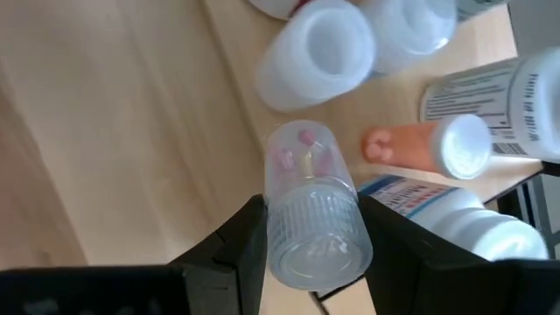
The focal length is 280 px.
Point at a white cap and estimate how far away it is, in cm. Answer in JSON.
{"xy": [461, 136], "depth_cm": 10.7}
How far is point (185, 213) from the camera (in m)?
0.18
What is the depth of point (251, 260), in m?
0.07
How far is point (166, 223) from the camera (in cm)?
17.5
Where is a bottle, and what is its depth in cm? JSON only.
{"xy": [444, 208], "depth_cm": 11.0}
